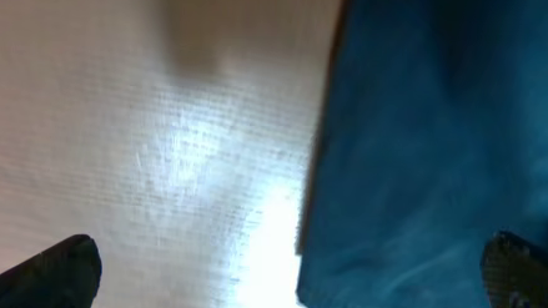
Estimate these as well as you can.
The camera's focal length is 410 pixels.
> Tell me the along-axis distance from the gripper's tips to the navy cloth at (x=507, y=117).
Approximately 80 millimetres.
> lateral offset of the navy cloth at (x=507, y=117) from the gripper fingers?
90 millimetres to the right, more or less.
